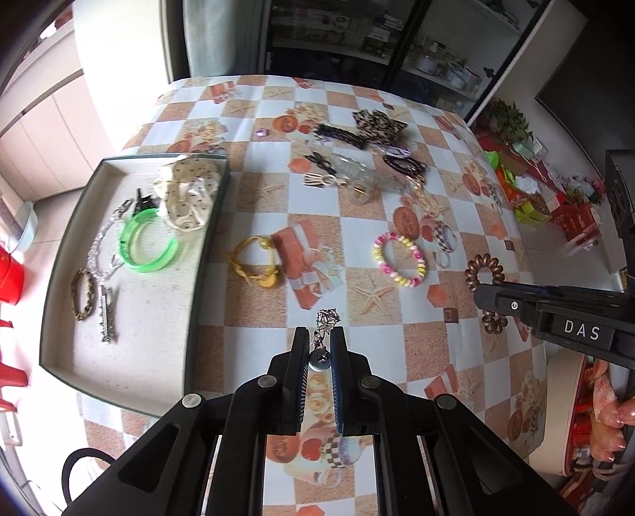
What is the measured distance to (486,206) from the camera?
1.185 feet

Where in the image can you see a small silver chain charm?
[326, 322]

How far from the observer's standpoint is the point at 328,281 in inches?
10.29

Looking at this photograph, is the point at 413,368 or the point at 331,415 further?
the point at 413,368

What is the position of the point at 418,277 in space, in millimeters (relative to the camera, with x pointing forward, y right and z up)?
(277, 117, -7)

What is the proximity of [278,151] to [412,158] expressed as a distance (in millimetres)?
210

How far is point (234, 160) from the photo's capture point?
0.980 feet

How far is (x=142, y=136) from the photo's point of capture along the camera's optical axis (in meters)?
0.283

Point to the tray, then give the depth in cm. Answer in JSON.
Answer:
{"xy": [206, 246], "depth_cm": 23.0}

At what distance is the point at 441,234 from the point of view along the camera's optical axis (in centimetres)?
31.8

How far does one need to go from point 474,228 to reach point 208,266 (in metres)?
0.387

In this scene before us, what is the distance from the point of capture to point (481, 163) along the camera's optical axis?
0.410m

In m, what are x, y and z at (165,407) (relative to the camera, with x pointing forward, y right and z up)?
(0.178, -0.152, -0.134)

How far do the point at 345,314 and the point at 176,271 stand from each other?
18.6 cm

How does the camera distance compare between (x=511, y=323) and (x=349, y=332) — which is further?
(x=511, y=323)

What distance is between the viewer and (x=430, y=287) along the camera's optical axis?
283mm

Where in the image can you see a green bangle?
[149,246]

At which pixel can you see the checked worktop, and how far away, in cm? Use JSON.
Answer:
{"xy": [397, 330], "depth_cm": 25.6}

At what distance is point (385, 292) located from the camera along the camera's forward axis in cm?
26.9

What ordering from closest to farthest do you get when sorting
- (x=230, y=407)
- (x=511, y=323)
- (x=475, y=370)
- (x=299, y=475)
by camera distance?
(x=230, y=407)
(x=299, y=475)
(x=475, y=370)
(x=511, y=323)

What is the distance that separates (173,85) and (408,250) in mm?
588
